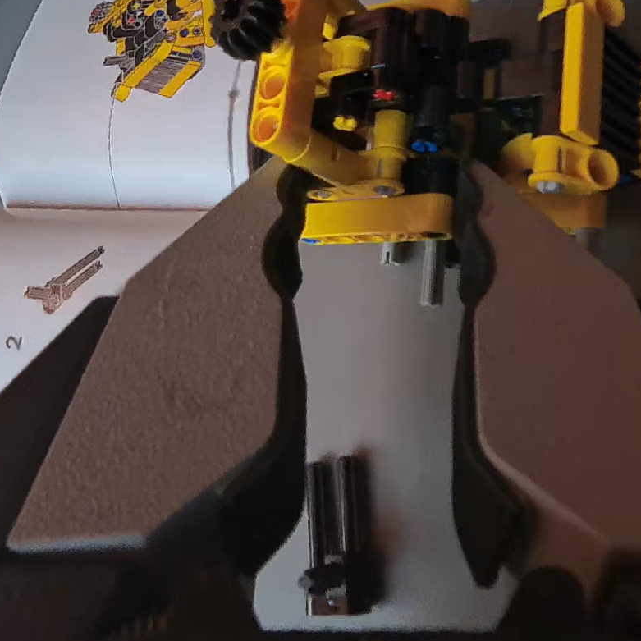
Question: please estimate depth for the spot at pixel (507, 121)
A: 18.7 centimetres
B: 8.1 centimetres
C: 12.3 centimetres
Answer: C

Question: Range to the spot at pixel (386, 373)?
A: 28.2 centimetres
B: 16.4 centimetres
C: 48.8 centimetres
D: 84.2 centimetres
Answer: B

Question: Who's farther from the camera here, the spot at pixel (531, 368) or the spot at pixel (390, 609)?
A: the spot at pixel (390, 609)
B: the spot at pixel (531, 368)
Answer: A

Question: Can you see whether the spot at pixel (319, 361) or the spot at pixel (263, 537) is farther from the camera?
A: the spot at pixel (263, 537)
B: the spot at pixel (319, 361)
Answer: B

